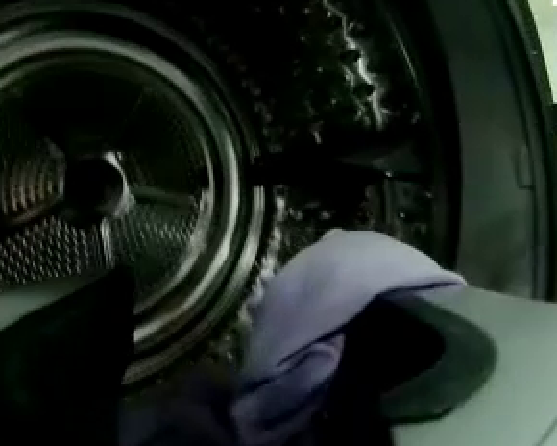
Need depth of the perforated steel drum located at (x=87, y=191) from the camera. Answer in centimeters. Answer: 37.4 cm
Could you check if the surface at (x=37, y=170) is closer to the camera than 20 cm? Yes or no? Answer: no
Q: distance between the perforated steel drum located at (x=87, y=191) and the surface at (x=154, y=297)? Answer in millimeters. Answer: 199 mm
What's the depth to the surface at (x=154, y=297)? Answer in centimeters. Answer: 45.8 cm
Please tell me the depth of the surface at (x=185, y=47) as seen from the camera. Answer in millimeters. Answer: 402 mm
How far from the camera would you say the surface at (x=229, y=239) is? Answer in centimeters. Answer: 52.3 cm
